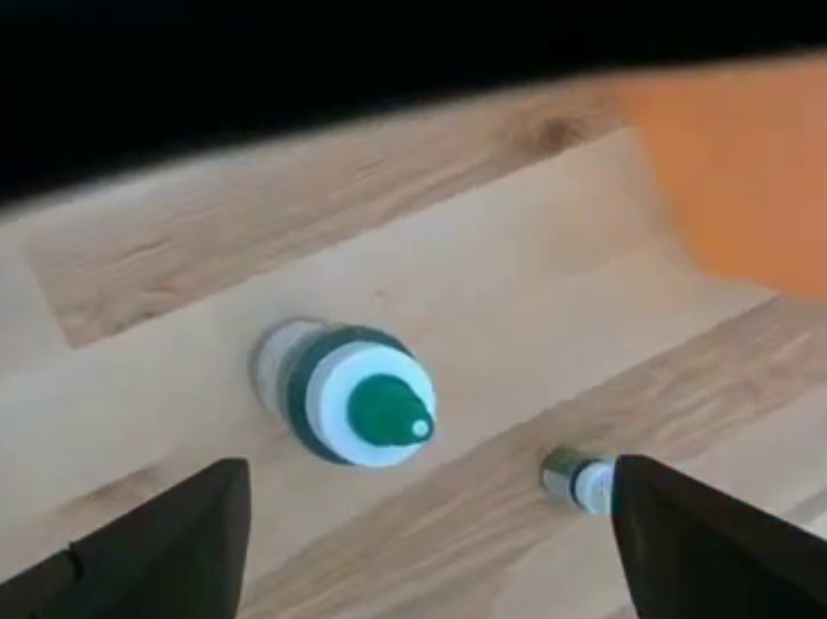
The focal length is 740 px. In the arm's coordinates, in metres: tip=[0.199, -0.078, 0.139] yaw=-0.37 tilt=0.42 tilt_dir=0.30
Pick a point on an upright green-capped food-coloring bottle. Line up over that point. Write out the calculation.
Upright green-capped food-coloring bottle: pixel (364, 396)
Where the gripper would land: (342, 438)
Error right in the picture ≈ 0.005 m
Error up in the picture ≈ 0.008 m
Picture right, in the arm's axes = (cos(yaw), sin(yaw)) = (cos(-0.37), sin(-0.37)) = (0.932, -0.362)
Picture up, in the arm's axes = (-sin(yaw), cos(yaw)) = (0.362, 0.932)
Move = error right · picture right + error up · picture up = 0.005 · (0.932, -0.362) + 0.008 · (0.362, 0.932) = (0.008, 0.006) m
Target = tip + move = (0.199, -0.078) + (0.008, 0.006) = (0.207, -0.072) m
Distance to move = √(0.008² + 0.006²) = 0.010 m
Lined up before the move (within 0.02 m)? 0.010 < 0.02, so yes
